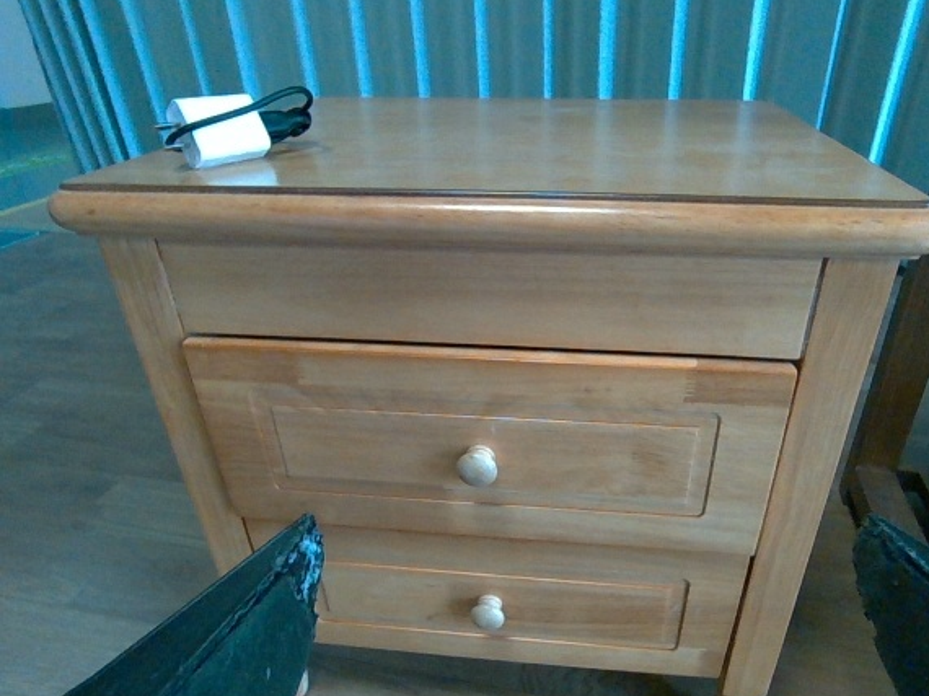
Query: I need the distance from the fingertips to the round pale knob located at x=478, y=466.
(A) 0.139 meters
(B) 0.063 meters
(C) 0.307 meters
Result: C
